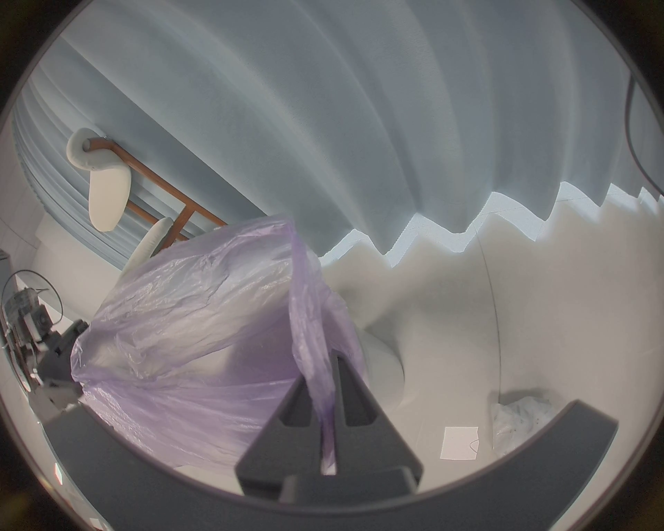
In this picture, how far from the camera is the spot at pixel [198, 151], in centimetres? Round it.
That's 25 centimetres.

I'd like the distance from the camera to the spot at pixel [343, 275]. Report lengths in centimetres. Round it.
49 centimetres, roughly.

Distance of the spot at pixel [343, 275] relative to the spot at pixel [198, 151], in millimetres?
Around 444 millimetres.

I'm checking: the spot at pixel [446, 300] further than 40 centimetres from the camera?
No

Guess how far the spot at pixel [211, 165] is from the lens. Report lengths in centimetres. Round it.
Depth: 28 centimetres.

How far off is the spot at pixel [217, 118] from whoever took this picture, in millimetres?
Close to 233 millimetres.

